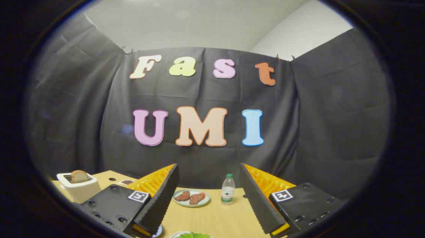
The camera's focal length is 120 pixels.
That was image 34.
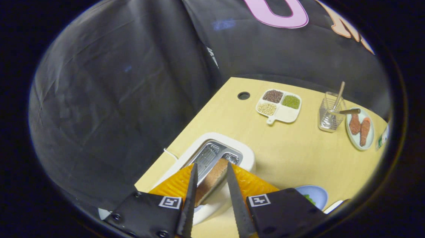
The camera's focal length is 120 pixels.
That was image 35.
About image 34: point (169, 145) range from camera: 84.4 centimeters.
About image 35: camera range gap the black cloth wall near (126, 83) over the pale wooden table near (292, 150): 15.5 centimeters.
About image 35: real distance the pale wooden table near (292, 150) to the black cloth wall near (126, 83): 69.8 centimeters.
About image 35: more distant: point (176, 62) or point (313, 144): Point (176, 62).
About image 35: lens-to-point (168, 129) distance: 66.2 centimeters.
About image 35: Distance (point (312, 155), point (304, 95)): 29.6 centimeters.
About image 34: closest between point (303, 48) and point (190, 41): Point (303, 48).
